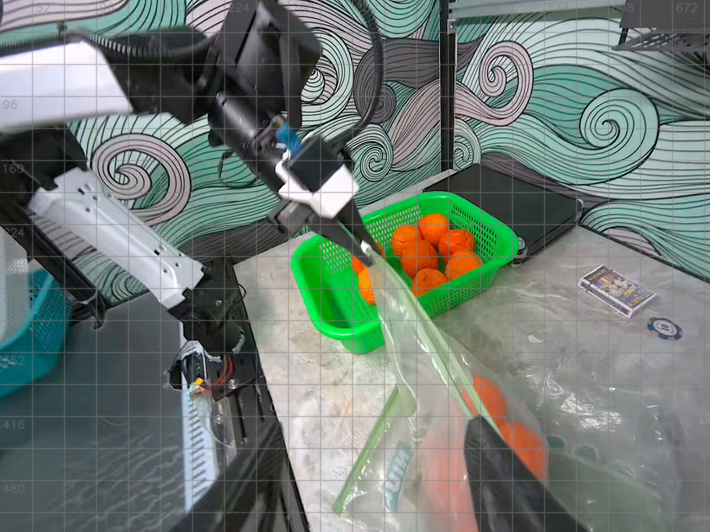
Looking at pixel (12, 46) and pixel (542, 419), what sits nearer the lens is pixel (12, 46).
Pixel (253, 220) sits 757mm from the camera.
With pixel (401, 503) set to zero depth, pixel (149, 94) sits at -83mm.
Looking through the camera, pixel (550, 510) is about 60mm away.
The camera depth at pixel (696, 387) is 380mm.
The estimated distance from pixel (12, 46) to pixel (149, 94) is 125mm.
